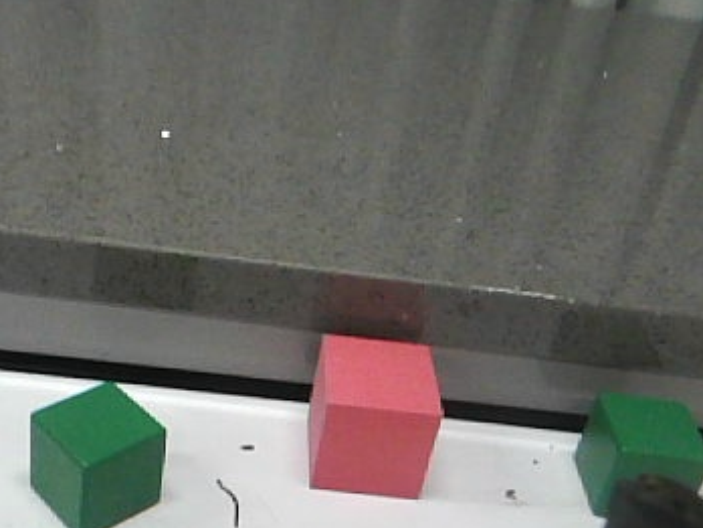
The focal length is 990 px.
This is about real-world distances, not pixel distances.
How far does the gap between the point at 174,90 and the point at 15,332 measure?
0.244 m

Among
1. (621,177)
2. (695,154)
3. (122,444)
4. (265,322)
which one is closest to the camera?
(122,444)

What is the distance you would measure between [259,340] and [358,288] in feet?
0.217

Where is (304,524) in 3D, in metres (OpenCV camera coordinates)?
(-0.024, 0.132, 0.497)

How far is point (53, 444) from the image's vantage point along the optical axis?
0.448 meters

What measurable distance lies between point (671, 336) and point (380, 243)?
16.7cm

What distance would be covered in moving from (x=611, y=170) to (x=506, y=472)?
0.864 ft

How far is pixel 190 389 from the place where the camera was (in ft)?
1.894

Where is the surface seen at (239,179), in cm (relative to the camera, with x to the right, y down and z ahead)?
(-6.9, -5.2, 60.9)

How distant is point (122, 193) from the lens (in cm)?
56.8

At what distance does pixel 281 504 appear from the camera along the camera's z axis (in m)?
0.506

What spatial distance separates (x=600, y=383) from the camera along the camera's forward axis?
584mm

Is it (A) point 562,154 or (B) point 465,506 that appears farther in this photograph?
(A) point 562,154

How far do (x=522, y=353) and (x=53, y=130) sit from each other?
0.321m

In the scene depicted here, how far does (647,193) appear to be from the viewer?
0.700m

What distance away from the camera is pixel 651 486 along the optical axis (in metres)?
0.093

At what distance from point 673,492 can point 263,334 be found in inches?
18.56

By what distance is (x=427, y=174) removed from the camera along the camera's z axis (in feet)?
2.178

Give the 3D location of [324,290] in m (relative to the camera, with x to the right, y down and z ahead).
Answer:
(-0.015, 0.014, 0.541)

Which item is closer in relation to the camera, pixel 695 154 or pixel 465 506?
pixel 465 506

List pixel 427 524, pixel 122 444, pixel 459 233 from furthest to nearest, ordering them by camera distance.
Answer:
pixel 459 233
pixel 427 524
pixel 122 444

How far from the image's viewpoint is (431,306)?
0.550 m

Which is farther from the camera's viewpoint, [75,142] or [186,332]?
[75,142]
